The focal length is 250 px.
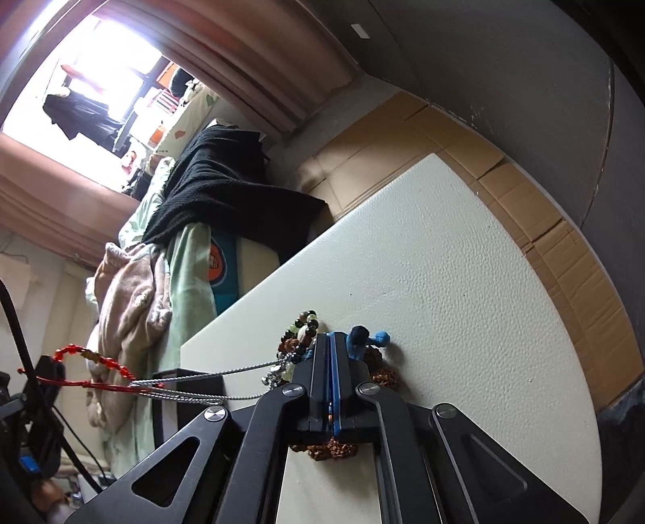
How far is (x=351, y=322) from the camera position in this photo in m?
0.178

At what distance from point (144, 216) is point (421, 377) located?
1.259 metres

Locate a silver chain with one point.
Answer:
[211, 375]

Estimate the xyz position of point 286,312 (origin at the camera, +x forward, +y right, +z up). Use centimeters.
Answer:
(22.4, -3.6, -3.2)

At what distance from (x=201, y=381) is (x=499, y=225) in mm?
306

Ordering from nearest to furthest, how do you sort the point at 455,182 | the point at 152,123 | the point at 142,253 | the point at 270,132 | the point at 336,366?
the point at 336,366
the point at 455,182
the point at 142,253
the point at 270,132
the point at 152,123

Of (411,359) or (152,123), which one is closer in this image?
(411,359)

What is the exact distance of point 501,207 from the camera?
512mm

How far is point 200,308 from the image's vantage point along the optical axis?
0.453 metres

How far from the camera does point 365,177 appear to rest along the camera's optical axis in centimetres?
85.1

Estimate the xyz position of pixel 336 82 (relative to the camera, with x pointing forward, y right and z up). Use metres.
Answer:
(1.104, 0.058, 1.120)

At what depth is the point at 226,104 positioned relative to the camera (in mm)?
1089

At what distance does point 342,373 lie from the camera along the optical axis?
8.7 centimetres

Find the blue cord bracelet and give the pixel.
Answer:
(361, 341)

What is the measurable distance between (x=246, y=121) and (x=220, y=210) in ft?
3.119

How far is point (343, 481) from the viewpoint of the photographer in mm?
135

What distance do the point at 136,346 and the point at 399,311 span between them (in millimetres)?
540

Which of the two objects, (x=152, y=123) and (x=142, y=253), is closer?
(x=142, y=253)

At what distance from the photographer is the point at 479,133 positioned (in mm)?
598
